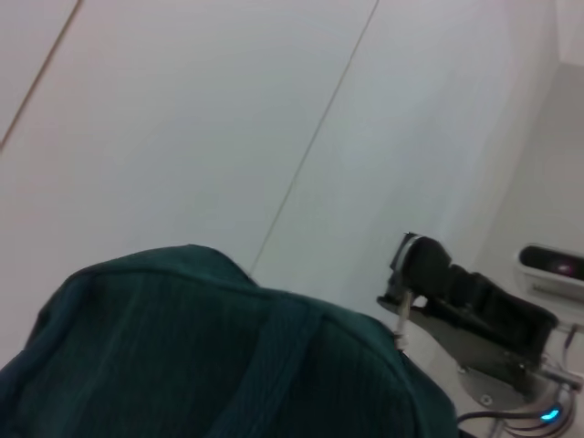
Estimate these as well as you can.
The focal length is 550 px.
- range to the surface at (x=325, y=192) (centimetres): 78
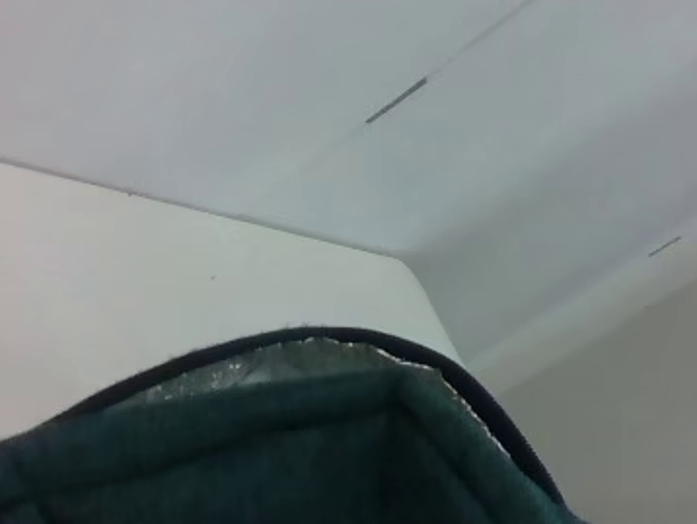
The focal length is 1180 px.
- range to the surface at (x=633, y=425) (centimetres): 149
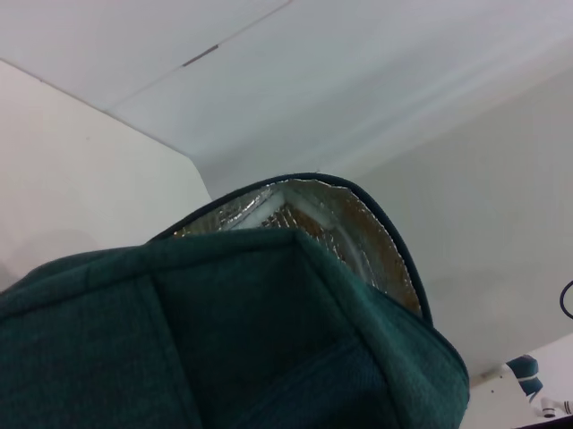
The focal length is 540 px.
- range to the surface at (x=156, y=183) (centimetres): 64
